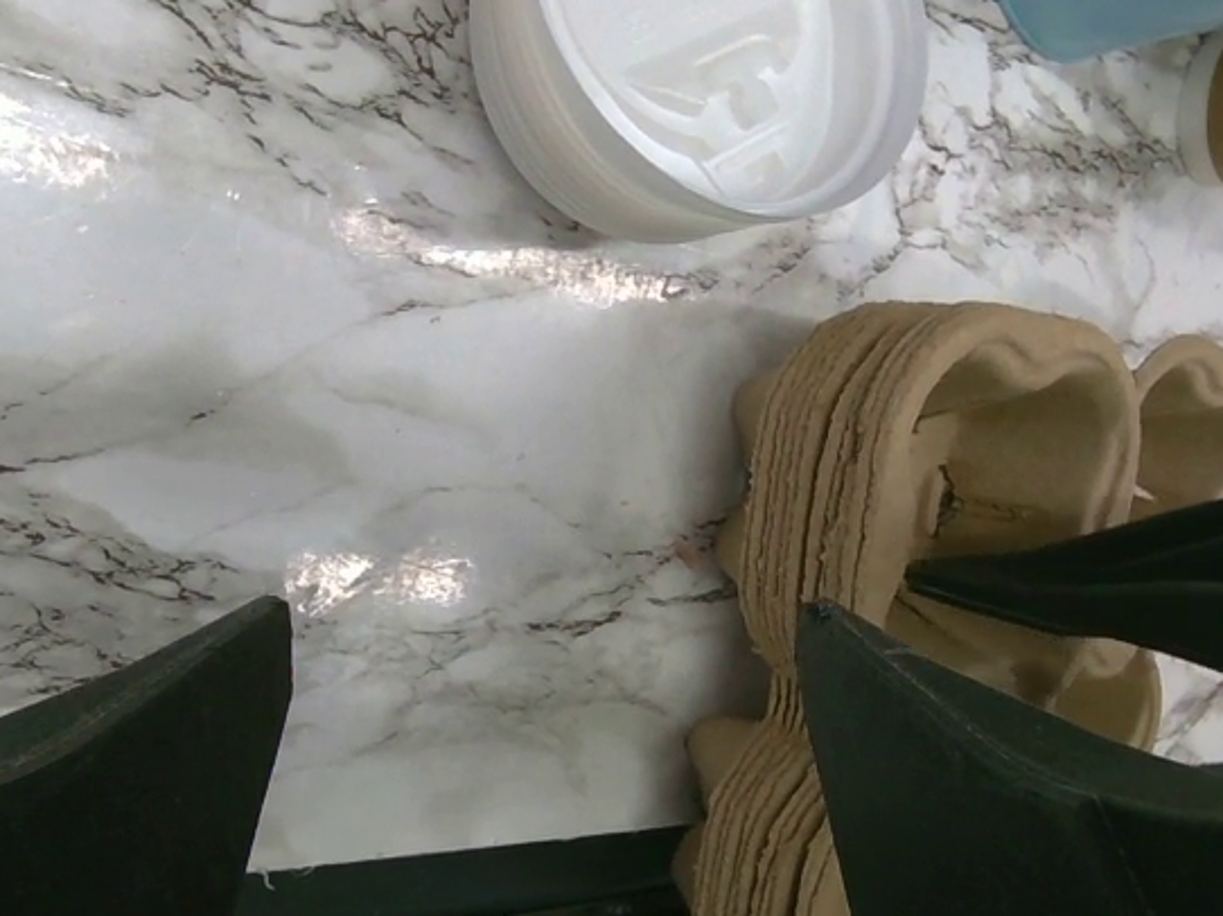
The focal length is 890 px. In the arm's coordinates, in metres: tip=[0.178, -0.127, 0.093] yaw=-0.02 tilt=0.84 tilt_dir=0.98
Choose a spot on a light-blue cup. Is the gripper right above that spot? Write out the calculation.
Light-blue cup: at (1079, 5)
Going straight down, the gripper lands at: (382, 525)
Offset right in the image ≈ 0.223 m
Offset up in the image ≈ 0.148 m
Image right, in the arm's axes = (cos(yaw), sin(yaw)) = (cos(-0.02), sin(-0.02)) = (1.000, -0.020)
Image up, in the arm's axes = (-sin(yaw), cos(yaw)) = (0.020, 1.000)
Move = offset right × image right + offset up × image up = 0.223 × (1.000, -0.020) + 0.148 × (0.020, 1.000) = (0.226, 0.144) m
Goal = tip + move = (0.178, -0.127) + (0.226, 0.144) = (0.404, 0.017) m
Length of the move = √(0.226² + 0.144²) = 0.268 m
Lined up (within 0.02 m)? 0.268 ≥ 0.02, so no
